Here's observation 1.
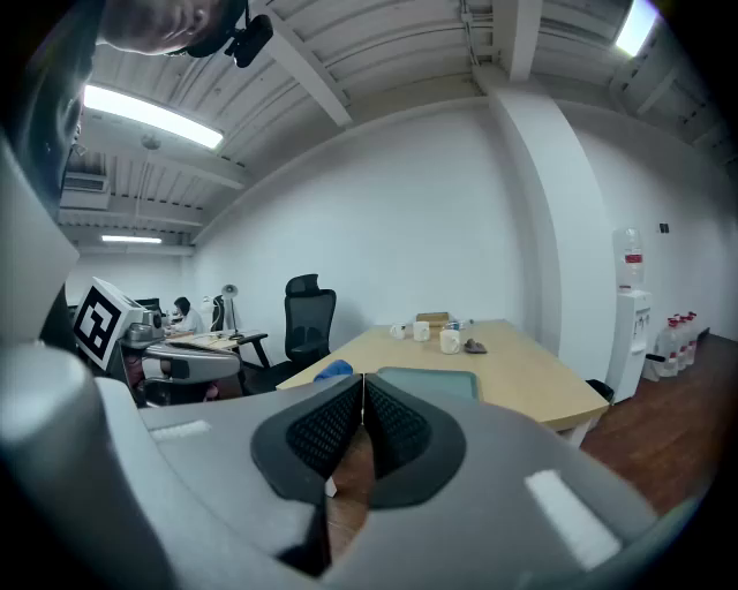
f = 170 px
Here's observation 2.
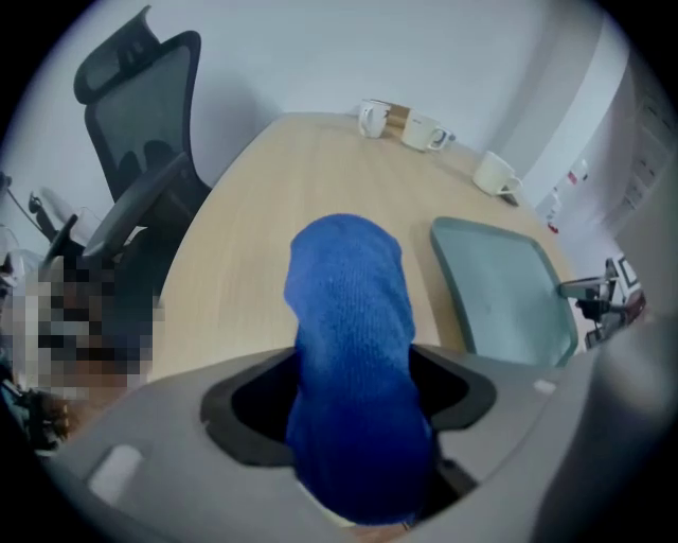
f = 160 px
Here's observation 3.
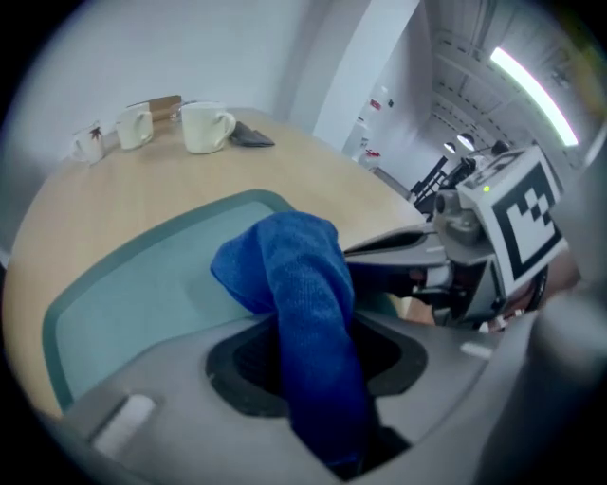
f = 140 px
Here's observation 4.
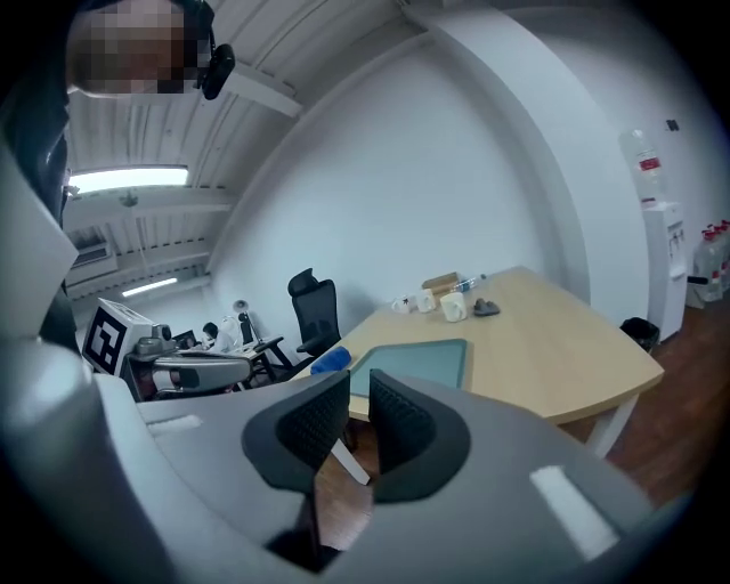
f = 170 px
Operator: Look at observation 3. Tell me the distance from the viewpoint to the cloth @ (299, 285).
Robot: 0.08 metres
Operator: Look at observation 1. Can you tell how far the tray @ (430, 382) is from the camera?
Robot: 0.53 metres
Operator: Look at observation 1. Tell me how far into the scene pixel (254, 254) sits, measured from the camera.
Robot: 2.09 metres
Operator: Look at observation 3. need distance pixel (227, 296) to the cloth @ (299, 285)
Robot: 0.07 metres
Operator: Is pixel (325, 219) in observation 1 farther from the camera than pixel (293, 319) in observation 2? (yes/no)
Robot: yes
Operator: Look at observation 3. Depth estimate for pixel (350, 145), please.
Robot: 1.25 metres
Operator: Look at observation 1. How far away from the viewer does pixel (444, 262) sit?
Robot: 1.22 metres
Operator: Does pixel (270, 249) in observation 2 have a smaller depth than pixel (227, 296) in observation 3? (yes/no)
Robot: no
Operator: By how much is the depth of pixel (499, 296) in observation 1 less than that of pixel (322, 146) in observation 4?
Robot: 0.19 metres
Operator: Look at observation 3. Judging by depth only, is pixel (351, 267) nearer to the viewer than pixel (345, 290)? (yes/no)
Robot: no
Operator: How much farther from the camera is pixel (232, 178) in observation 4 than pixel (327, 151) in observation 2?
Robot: 1.52 metres
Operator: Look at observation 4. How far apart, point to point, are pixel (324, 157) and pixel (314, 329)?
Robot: 1.48 metres
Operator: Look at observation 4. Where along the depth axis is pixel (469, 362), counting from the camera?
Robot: 0.39 metres
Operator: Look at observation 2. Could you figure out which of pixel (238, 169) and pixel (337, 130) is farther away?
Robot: pixel (337, 130)
